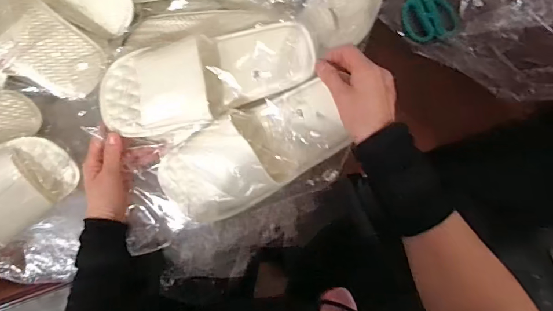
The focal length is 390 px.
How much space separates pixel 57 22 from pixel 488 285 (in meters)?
0.553

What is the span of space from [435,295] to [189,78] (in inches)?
13.35

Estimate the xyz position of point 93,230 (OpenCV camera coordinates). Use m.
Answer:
(-0.226, 0.093, 0.461)

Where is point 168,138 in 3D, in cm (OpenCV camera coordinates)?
(-14.5, -2.3, 50.4)

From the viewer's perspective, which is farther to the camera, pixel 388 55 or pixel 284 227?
pixel 388 55

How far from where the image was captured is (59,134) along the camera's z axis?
50.2cm

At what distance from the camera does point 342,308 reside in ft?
1.733

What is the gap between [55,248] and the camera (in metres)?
0.484

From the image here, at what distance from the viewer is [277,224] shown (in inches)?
21.01

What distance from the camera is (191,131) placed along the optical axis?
0.505m

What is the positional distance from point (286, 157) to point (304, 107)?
6.4cm

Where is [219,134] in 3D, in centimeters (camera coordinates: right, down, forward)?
(-6.7, -2.5, 44.1)

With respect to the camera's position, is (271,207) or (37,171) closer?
(37,171)

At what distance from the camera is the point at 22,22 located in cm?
44.2

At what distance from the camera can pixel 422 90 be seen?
684mm

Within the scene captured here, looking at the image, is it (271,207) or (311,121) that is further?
(271,207)

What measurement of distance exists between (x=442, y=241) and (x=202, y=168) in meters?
0.257

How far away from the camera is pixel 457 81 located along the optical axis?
0.663 meters

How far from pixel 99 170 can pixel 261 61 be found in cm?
24.3

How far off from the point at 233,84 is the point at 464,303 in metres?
0.315

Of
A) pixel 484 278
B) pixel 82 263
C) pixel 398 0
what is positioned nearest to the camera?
pixel 484 278

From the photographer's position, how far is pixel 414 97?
2.278ft

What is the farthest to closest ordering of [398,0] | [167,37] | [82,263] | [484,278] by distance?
[398,0] > [167,37] > [82,263] > [484,278]
